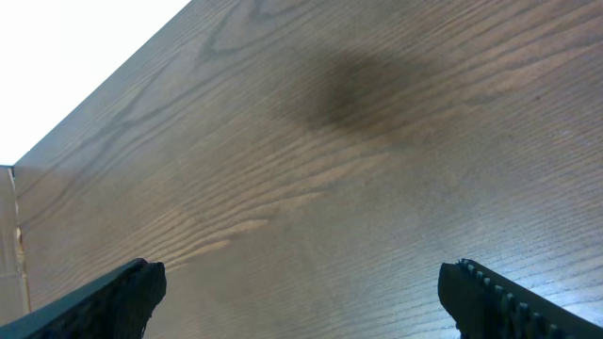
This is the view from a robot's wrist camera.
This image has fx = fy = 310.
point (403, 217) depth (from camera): 29.7 cm.
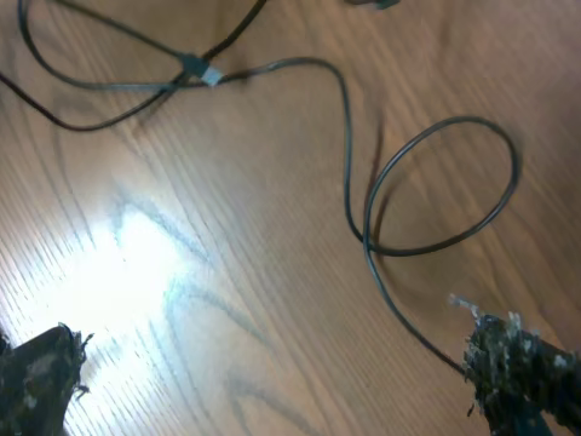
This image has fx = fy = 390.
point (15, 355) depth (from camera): 7.1 cm.
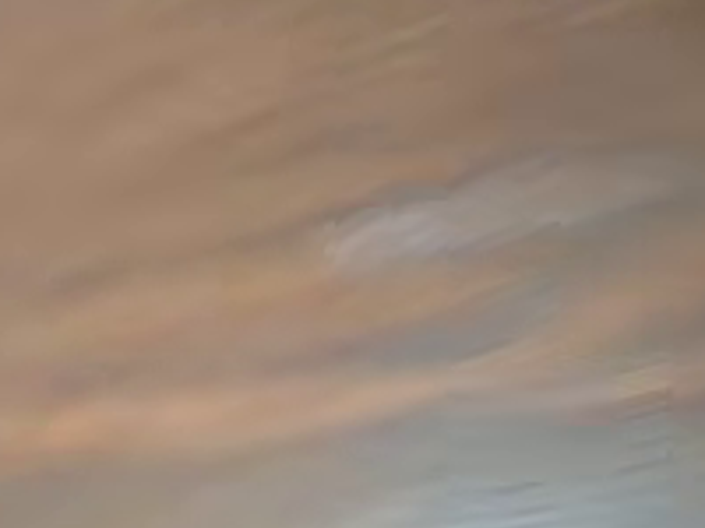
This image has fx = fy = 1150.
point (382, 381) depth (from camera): 25.7 cm.
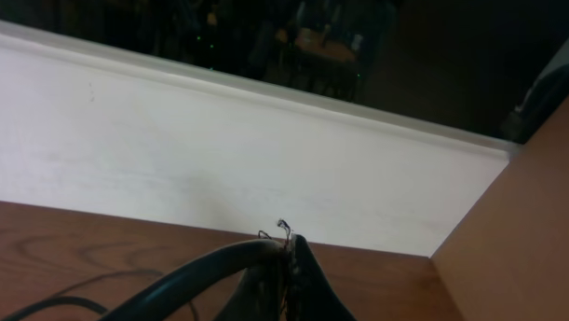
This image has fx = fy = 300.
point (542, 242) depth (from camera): 60.0 cm.
